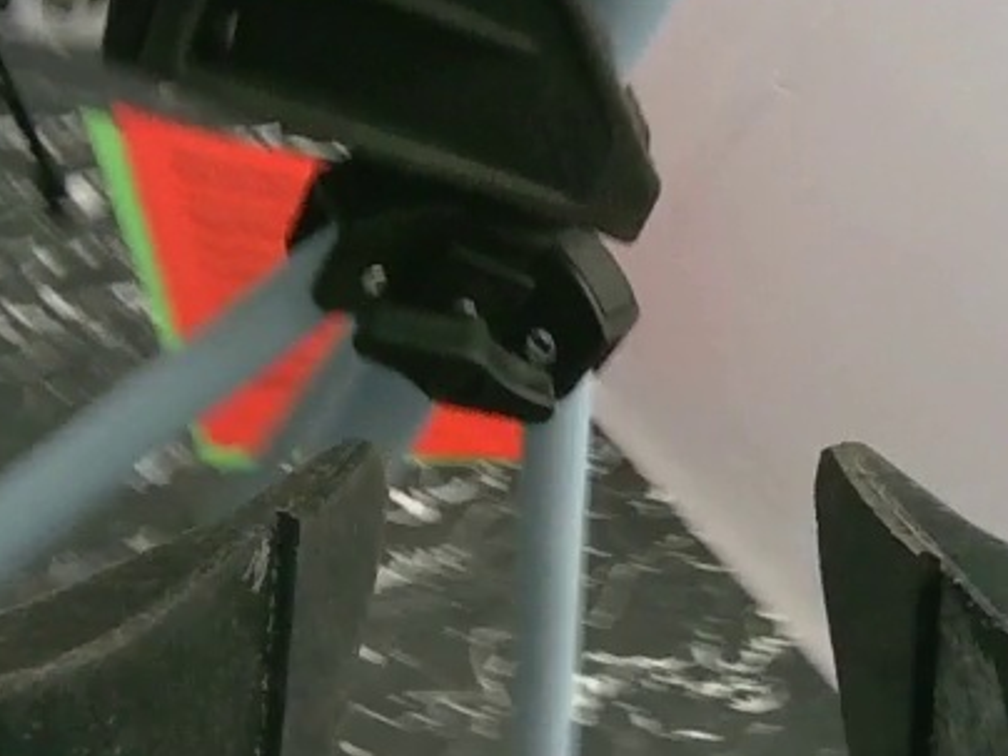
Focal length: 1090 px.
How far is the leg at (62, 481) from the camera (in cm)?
19.1
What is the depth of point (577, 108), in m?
0.172
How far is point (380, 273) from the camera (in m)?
0.179
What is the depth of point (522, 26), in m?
0.164
